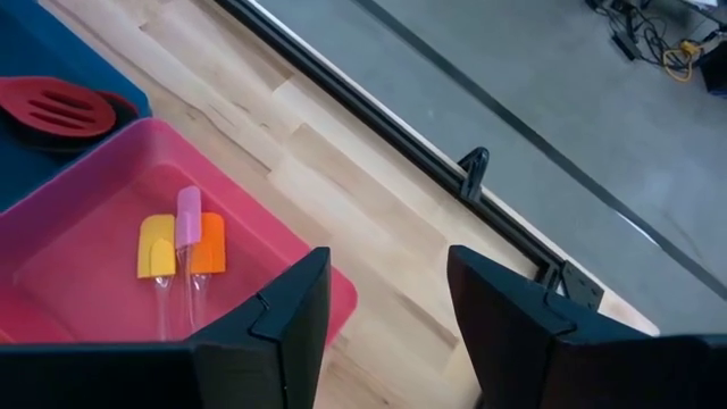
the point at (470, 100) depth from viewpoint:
1.71 m
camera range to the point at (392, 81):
1.61 m
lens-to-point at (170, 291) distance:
0.34 m
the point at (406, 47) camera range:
1.72 m
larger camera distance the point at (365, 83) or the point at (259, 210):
the point at (365, 83)
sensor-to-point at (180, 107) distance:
0.41 m
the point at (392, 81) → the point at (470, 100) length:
0.39 m
